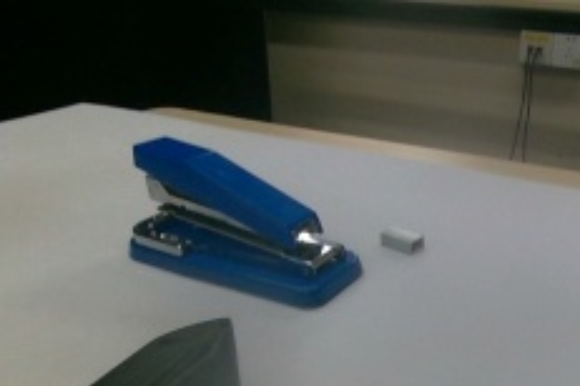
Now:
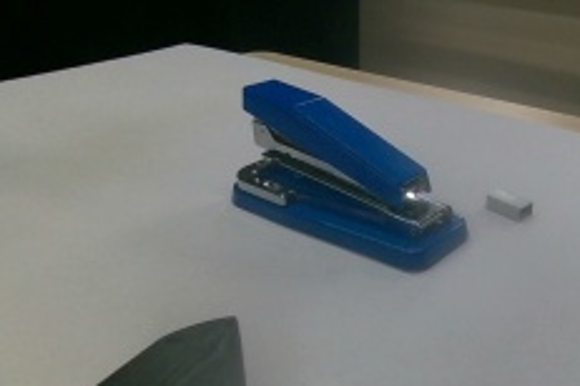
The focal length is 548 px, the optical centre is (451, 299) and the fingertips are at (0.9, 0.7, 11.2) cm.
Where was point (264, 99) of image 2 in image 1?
[157, 156]
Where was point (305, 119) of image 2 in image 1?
[196, 172]
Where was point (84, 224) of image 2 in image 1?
out of view
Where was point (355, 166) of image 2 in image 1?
[247, 214]
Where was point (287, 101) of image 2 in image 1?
[179, 156]
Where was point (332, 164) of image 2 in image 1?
[226, 213]
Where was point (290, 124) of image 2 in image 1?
[182, 177]
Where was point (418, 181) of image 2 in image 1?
[309, 224]
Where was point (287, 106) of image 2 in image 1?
[179, 161]
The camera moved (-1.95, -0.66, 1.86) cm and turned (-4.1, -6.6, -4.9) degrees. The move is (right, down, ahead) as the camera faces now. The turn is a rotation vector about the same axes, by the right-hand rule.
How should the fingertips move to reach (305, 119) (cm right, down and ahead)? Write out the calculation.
Same point in image 1: (196, 172)
Lens distortion: small
Without the rotation = (196, 172) rotated by (4.1, 6.6, 4.9) degrees = (278, 118)
Parallax in x = 278 - 305 = -27 px
Pixels from centre = 278 - 451 = -173 px
Depth = (focal length * move right - pixels from centre * move ahead) / parallax = (548 * (-1.95) - (-173) * 1.86) / (-27) = (-1068.6 - (-321.78)) / (-27) = -746.82 / (-27) = 27.7 cm
Right of the camera = (x - centre x) * depth / focal length = (305 - 451) * 27.7 / 548 = -7.4 cm
Down from the camera = (y - centre y) * depth / focal length = (119 - 299) * 27.7 / 548 = -9.1 cm
Offset = (right, down, depth) - fingertips = (-7.4, -9.1, 27.7) - (0.9, 0.7, 11.2) = (-8.3, -9.8, 16.5) cm
Would closing now pinch that exact spot? no
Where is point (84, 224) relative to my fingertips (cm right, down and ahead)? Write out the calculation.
Same point in image 1: out of view, so can't triangulate
Depth: about 28.5 cm
Right of the camera: about -19.3 cm
Down from the camera: about -4.0 cm
Offset = (right, down, depth) - fingertips = (-19.3, -4.0, 28.5) - (0.9, 0.7, 11.2) = (-20.2, -4.7, 17.3) cm
Would closing now pinch that exact spot? no
